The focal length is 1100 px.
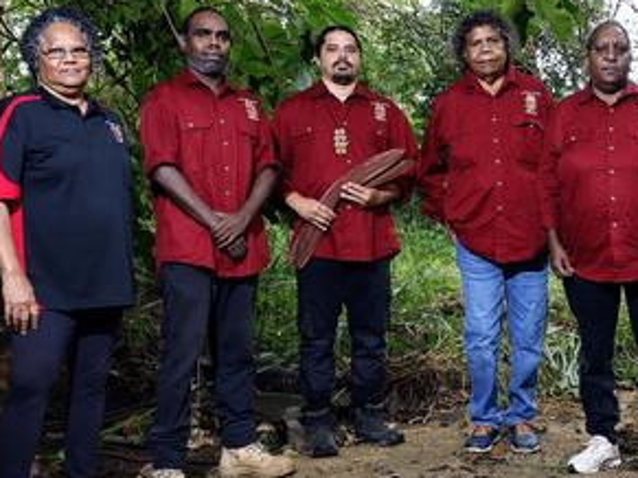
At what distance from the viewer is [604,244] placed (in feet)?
12.8

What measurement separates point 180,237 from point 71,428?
29.9 inches

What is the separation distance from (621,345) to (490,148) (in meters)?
2.05

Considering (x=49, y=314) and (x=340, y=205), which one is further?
(x=340, y=205)

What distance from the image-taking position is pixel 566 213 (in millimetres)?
4085

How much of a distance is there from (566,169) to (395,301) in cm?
315

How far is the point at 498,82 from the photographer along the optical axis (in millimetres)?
4434

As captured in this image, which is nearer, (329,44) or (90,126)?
(90,126)

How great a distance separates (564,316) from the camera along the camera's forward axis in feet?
22.2

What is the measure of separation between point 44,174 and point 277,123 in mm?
1323

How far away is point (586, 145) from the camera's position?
402cm

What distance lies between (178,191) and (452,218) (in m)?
1.11

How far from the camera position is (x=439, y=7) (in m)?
17.2

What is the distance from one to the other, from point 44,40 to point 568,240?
198cm

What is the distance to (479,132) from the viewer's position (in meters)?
4.40

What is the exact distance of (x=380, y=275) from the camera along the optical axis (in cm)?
458

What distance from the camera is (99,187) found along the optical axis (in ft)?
11.8

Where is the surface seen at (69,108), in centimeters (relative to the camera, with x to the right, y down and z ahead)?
(-79, -42, 361)

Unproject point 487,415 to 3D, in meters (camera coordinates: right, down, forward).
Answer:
(0.69, 0.73, 4.50)

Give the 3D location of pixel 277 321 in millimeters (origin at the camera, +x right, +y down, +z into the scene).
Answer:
(-251, 510, 6944)

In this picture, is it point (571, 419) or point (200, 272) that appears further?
point (571, 419)
